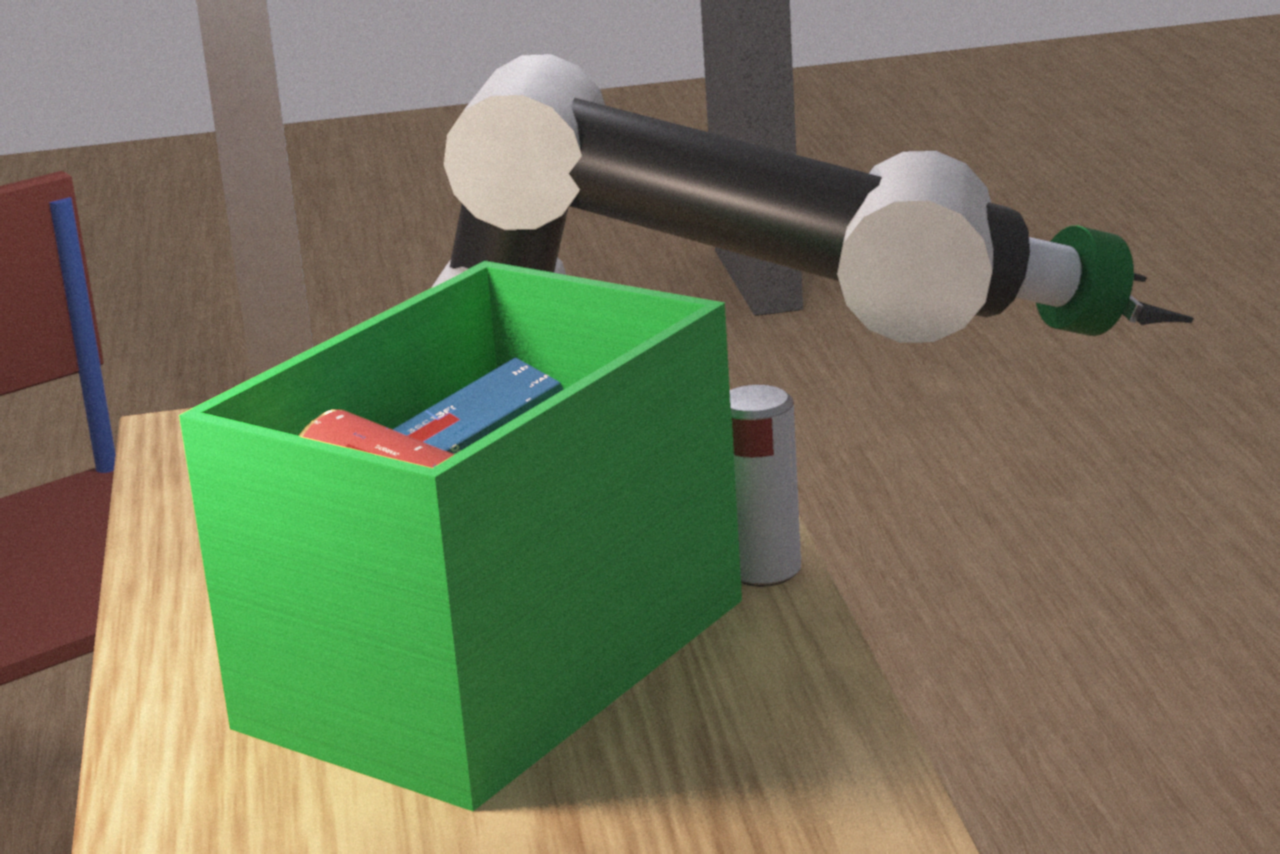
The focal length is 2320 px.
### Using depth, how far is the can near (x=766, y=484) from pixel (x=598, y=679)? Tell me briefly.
Around 0.20 meters.

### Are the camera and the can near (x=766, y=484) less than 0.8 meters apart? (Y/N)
N

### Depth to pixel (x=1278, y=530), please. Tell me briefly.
Somewhere near 3.59 meters.

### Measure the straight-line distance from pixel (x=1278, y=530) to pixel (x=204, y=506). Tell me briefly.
Straight line: 2.51 meters.

